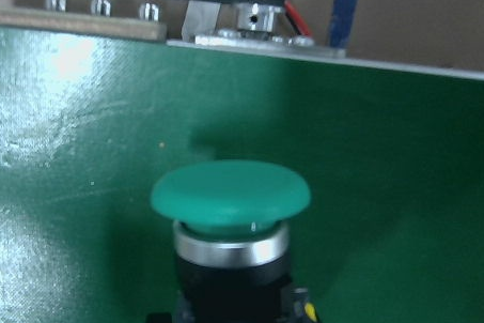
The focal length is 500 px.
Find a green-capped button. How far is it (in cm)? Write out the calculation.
Pixel: (224, 198)
Endpoints: (151, 198), (310, 198)
Span in pixels = 310 - 151 = 159 px
Actual span: about 4.3 cm
Distance from the camera = focal length * actual span / span in pixels = 500 * 4.3 / 159 = 13.5 cm
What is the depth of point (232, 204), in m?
0.126
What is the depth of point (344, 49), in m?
0.219
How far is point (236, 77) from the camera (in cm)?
15.0
